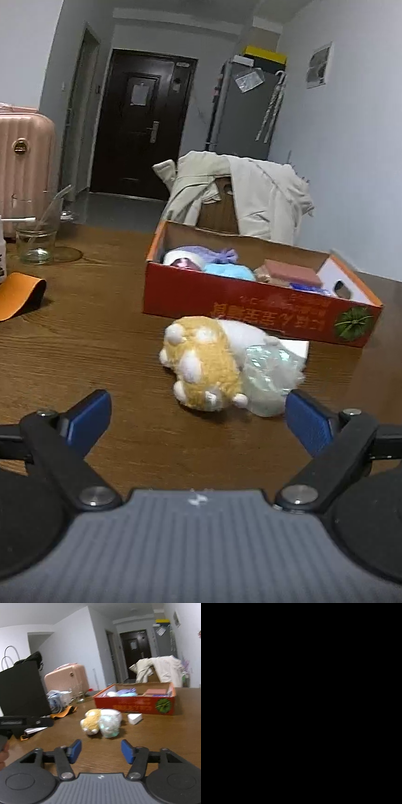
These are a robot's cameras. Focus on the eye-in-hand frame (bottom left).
closer one? the spot at (130, 685) / the toy @ (92, 721)
Options: the spot at (130, 685) | the toy @ (92, 721)
the toy @ (92, 721)

closer one? the box @ (133, 705) / the small white block @ (134, 718)
Options: the small white block | the box
the small white block

closer one? the spot at (49, 663) / the spot at (97, 653)
Options: the spot at (49, 663) | the spot at (97, 653)
the spot at (97, 653)

